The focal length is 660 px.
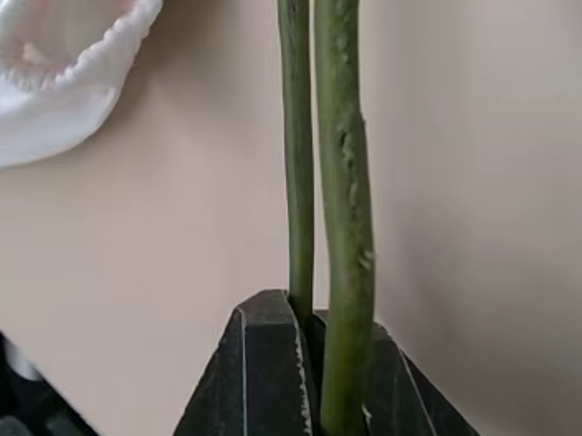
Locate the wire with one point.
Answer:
(334, 127)

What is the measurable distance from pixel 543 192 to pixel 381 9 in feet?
0.139

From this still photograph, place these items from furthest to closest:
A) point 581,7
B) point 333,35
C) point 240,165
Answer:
point 240,165 → point 581,7 → point 333,35

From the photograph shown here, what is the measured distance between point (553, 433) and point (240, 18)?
0.097 metres

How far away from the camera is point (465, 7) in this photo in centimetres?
11.1

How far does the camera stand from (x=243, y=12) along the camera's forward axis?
0.135 meters

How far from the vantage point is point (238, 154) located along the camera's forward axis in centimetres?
14.2

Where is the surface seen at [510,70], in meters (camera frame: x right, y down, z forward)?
(0.034, -0.023, 0.107)

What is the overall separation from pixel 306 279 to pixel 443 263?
0.032 m

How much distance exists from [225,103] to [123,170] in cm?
4.1

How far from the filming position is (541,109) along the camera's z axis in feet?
0.345

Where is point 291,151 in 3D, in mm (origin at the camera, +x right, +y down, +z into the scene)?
(0, -10, 97)

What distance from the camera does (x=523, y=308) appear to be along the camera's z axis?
0.109 meters

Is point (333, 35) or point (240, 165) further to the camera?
point (240, 165)

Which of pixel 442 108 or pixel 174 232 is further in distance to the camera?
pixel 174 232

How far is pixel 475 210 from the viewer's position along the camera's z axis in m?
0.113

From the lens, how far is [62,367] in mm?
204

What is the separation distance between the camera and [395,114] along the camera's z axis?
0.392 feet
